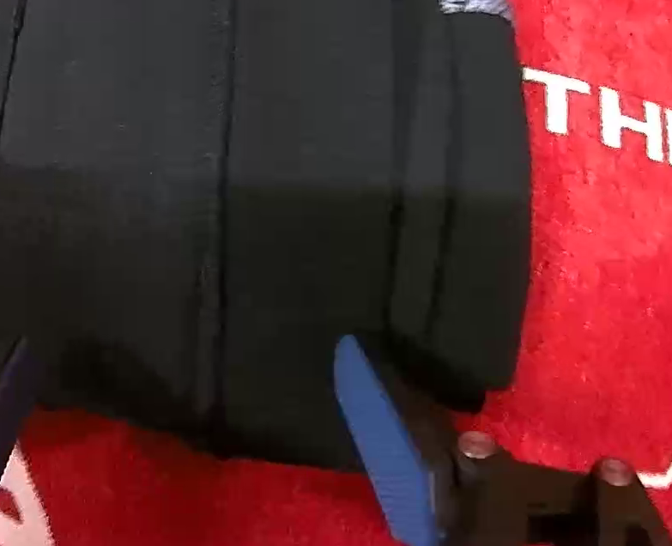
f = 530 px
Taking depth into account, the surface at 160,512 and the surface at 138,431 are 35 mm apart.
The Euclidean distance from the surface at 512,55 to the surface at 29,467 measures 246 mm.
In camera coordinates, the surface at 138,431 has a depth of 191 mm.
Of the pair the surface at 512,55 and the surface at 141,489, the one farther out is the surface at 141,489.
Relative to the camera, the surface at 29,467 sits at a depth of 189 mm.
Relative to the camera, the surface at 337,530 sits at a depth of 184 mm.
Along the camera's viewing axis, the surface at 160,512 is 188 mm out.
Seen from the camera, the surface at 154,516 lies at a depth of 187 mm.
